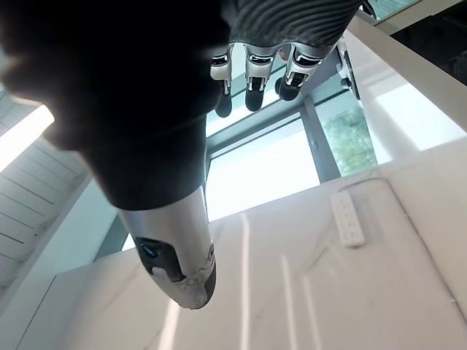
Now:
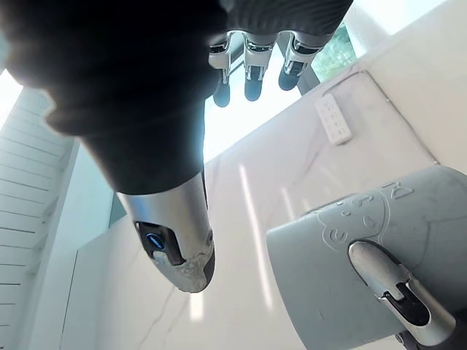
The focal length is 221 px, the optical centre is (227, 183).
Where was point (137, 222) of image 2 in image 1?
on the gripper
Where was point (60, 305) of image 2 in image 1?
[16, 333]
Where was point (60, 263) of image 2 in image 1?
[33, 285]
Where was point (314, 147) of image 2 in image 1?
[323, 241]
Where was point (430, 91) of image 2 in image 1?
[451, 223]
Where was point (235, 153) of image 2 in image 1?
[242, 222]
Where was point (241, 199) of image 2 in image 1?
[237, 274]
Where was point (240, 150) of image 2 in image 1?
[248, 220]
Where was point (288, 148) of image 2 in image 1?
[297, 234]
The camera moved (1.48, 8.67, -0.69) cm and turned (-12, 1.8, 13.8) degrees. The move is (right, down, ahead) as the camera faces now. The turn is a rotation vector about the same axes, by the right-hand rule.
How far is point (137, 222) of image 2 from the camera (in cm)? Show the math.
Same point in image 1: it moves with the camera, so can't triangulate
Estimated depth ~ 6.8 cm
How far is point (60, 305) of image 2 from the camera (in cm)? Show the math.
Same point in image 1: (16, 333)
Lens distortion: too large to triangulate
Estimated depth ~ 139.9 cm
